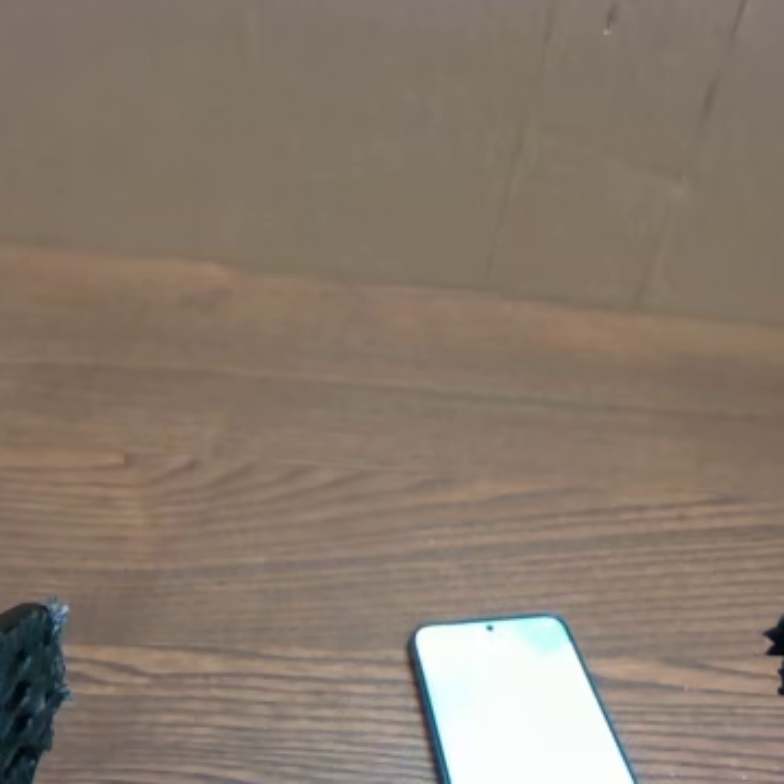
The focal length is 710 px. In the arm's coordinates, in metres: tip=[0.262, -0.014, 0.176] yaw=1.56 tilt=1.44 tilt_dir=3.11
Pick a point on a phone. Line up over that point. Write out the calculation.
Phone: pixel (517, 715)
Spot straight below the gripper: below the image
Error right in the image ≈ 0.080 m
Error up in the image ≈ 0.108 m
Image right, in the arm's axes = (cos(yaw), sin(yaw)) = (cos(1.56), sin(1.56)) = (0.011, 1.000)
Image up, in the arm's axes = (-sin(yaw), cos(yaw)) = (-1.000, 0.011)
Move = error right · image right + error up · image up = 0.080 · (0.011, 1.000) + 0.108 · (-1.000, 0.011) = (-0.107, 0.081) m
Goal = tip + move = (0.262, -0.014) + (-0.107, 0.081) = (0.155, 0.067) m
Distance to move = √((-0.107)² + 0.081²) = 0.134 m
Lined up before moving (within 0.02 m)? 0.134 ≥ 0.02, so no
